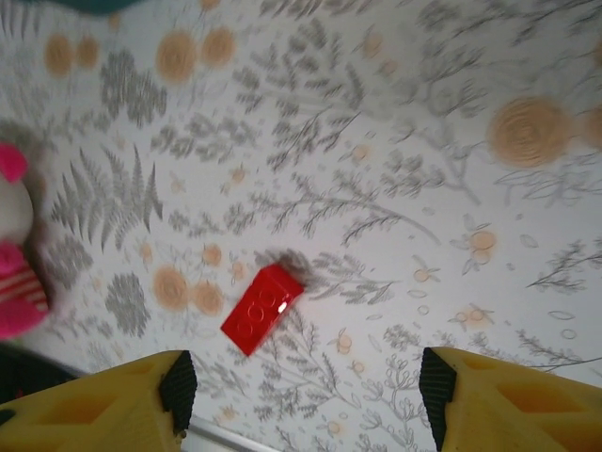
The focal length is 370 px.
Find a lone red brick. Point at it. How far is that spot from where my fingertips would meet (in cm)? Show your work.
Where the fingertips would meet: at (308, 365), depth: about 9.3 cm
Lone red brick: at (261, 308), depth: about 26.2 cm
Ahead = object depth - fingertip depth = 26.2 - 9.3 = 16.9 cm
Right of the fingertips: about -3.1 cm
Down from the fingertips: about 2.3 cm
Distance = sqrt(ahead^2 + right^2 + down^2) = sqrt(16.9^2 + (-3.1)^2 + 2.3^2) = 17.3 cm
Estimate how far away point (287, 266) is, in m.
0.28
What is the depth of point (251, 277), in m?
0.29
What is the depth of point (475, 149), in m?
0.21
